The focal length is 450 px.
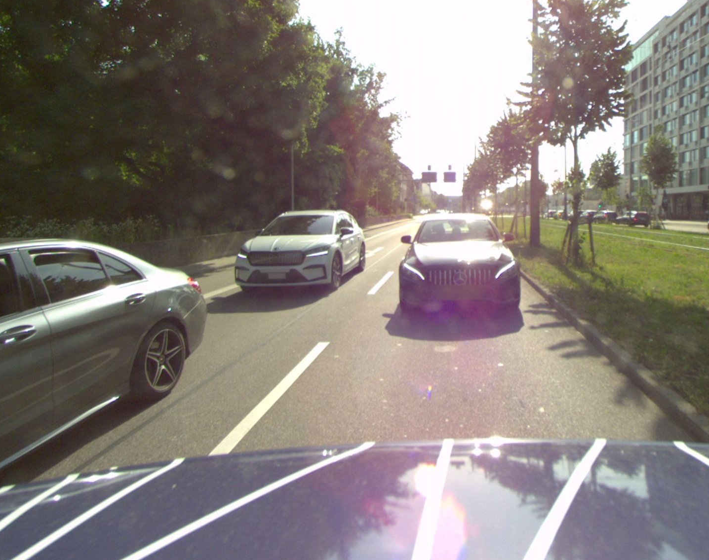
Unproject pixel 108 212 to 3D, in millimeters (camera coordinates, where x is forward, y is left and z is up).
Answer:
(13039, 6096, 1841)

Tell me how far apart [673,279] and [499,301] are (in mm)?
5234

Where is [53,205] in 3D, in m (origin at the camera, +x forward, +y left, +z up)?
(11.68, 6.58, 1.78)

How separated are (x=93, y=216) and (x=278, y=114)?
25.2 ft

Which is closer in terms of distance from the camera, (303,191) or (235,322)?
(235,322)

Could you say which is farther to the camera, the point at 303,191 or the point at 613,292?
the point at 303,191

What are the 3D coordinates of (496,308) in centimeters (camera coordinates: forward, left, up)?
(609, -200, -41)

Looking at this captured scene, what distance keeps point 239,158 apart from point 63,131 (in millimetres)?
8719

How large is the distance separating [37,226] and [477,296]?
10018 mm

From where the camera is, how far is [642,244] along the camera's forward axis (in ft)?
51.9

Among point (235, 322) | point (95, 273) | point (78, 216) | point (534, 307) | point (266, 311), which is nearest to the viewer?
point (95, 273)

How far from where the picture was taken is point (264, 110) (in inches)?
664

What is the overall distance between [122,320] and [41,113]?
33.8 ft

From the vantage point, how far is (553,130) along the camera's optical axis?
33.0 ft

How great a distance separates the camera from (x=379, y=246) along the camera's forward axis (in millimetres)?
21189

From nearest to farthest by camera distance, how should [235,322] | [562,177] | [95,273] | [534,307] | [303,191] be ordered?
[95,273] < [534,307] < [235,322] < [303,191] < [562,177]

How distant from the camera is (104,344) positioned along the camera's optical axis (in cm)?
381

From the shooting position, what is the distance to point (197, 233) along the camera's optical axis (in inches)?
663

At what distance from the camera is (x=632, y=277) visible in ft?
29.4

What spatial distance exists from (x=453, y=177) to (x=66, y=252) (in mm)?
57614

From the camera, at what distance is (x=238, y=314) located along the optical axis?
8.26 meters

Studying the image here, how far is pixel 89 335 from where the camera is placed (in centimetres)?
365

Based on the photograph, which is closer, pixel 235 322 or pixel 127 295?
pixel 127 295
